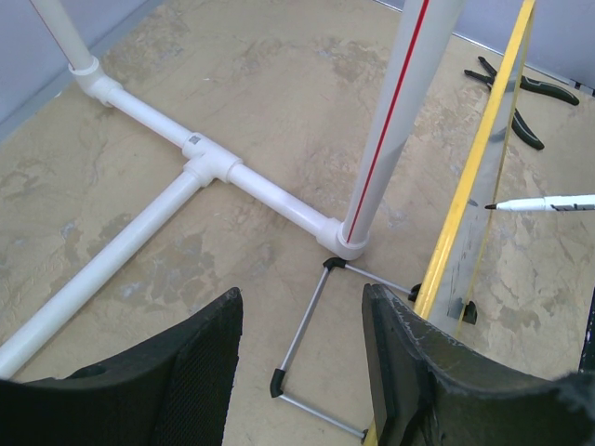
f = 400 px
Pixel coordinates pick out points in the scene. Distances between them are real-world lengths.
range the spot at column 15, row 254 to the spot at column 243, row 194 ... 9.5 in
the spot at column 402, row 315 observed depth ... 4.3 in
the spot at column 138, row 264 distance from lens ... 17.1 in
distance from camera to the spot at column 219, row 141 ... 20.0 in
